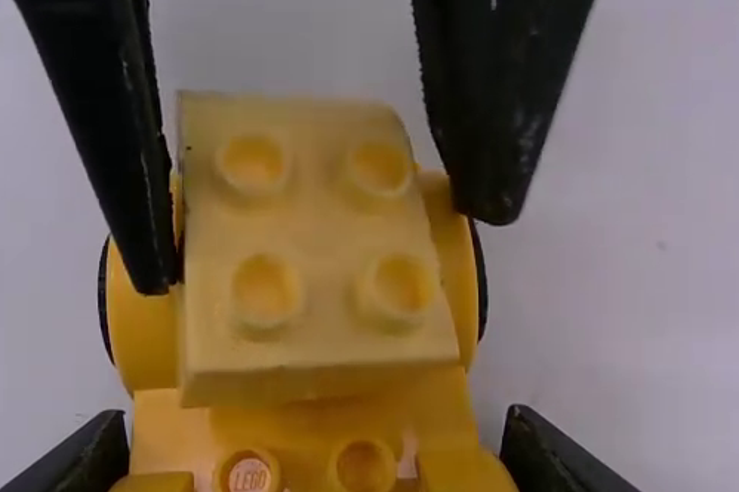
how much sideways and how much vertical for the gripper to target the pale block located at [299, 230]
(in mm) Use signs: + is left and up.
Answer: (+2, +40)
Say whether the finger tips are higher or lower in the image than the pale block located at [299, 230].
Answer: lower
